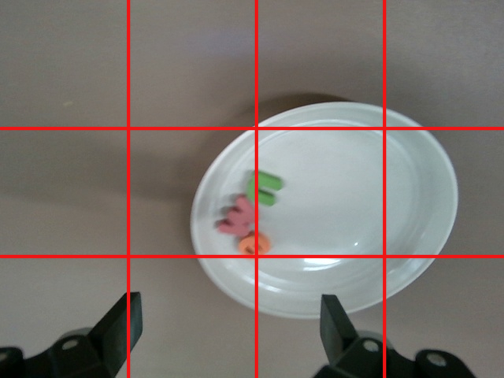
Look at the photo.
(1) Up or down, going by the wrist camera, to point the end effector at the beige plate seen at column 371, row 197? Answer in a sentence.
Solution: Shift up, then it points at the beige plate seen at column 371, row 197.
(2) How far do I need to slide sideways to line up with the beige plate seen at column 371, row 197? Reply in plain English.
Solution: 0.104 m right to line up with the beige plate seen at column 371, row 197.
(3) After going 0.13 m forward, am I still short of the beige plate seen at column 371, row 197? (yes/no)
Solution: No
